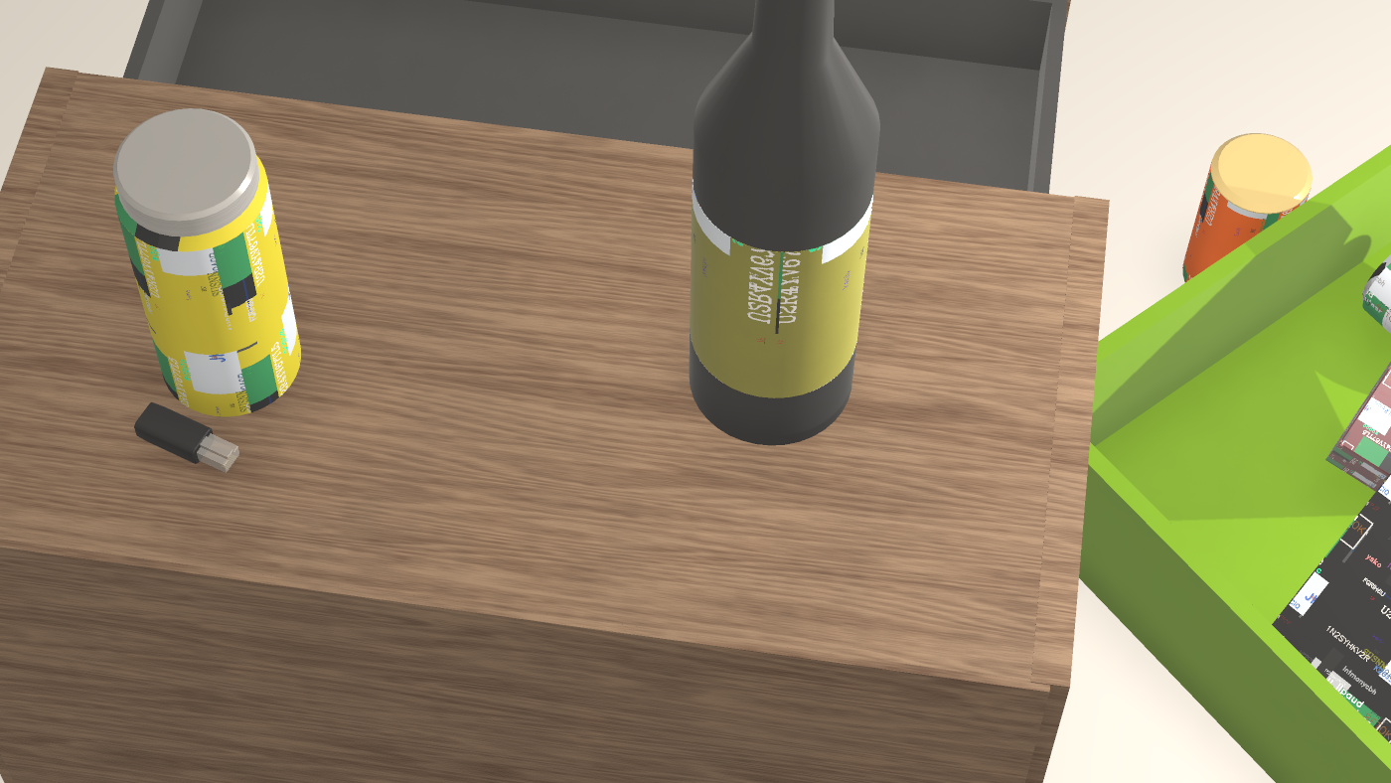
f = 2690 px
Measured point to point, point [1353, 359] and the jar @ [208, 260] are 0.95 m apart.
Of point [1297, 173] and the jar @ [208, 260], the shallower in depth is the jar @ [208, 260].
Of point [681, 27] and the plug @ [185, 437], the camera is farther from point [681, 27].
